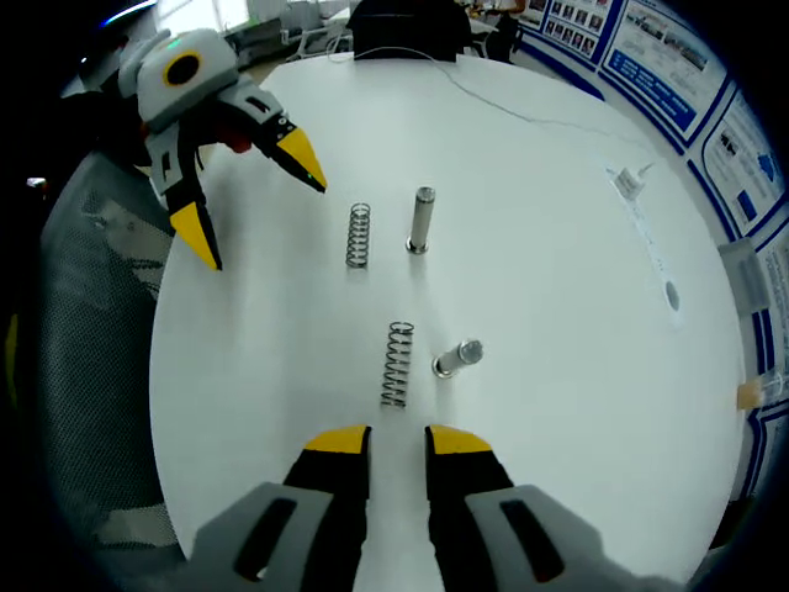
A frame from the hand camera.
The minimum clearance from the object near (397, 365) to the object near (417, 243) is 5.4 cm.
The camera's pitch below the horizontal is 68 deg.
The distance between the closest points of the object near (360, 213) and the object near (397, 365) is 4.6 cm.
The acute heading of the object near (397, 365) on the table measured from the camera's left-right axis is 83 deg.
